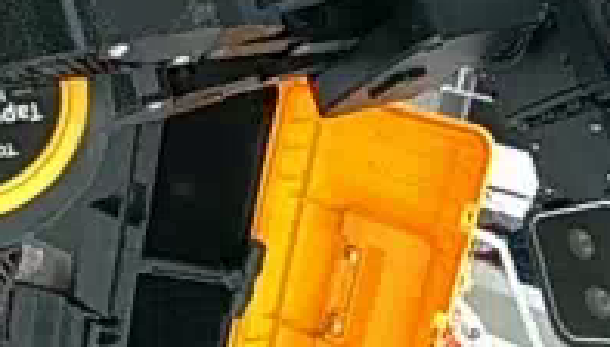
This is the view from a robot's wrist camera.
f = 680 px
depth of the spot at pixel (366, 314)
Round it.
60 centimetres
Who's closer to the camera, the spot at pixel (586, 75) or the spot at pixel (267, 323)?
the spot at pixel (586, 75)
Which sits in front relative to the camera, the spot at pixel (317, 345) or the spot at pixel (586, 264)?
the spot at pixel (586, 264)
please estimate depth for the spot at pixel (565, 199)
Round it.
23 centimetres
